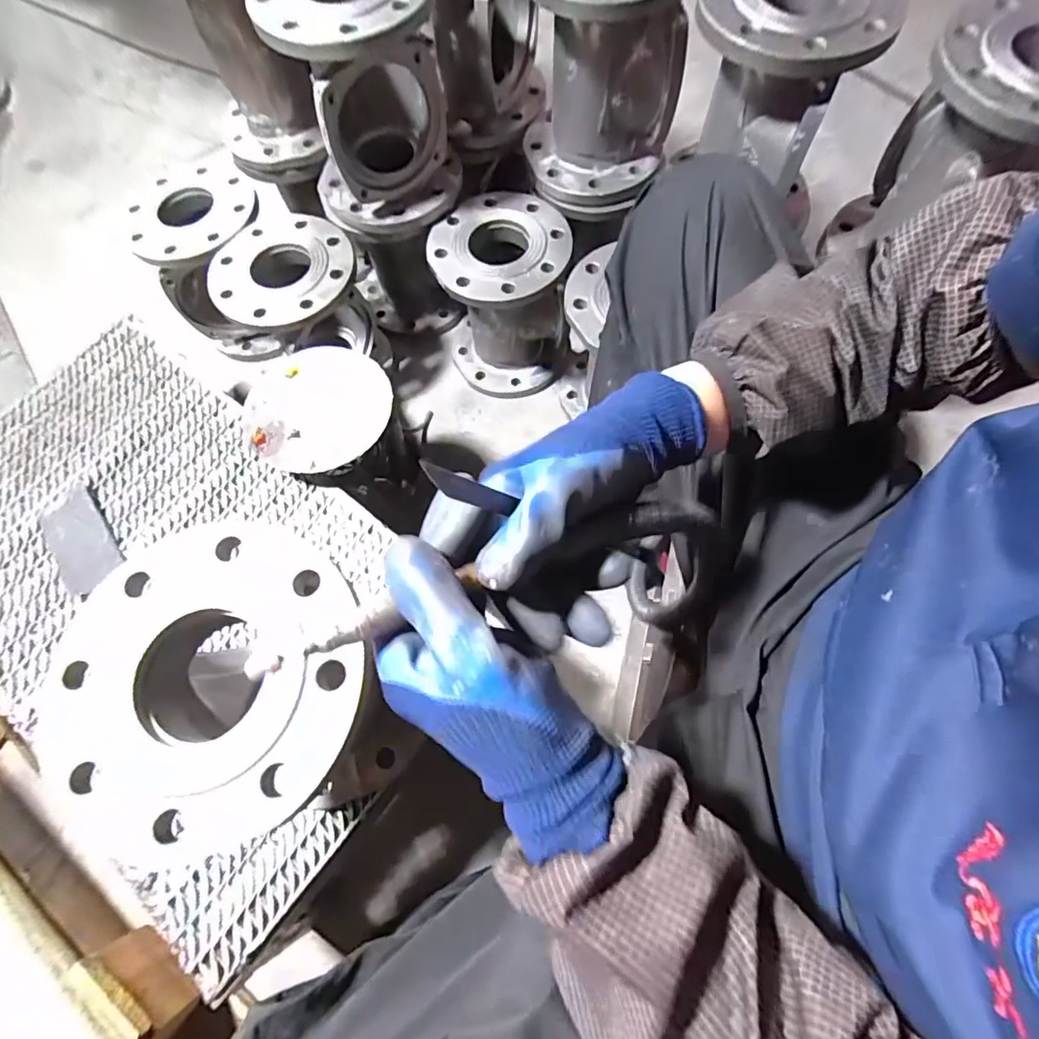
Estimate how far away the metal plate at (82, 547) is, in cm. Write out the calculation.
Opposite edges: (60, 502), (100, 583)
True size ≈ 10.2 cm
Size in the image = √((100 - 60)² + (583 - 502)²) = 90 px
Focal length ≈ 520 px
Distance = focal length × true size / size in the image = 520 × 10.2 / 90 = 58.9 cm
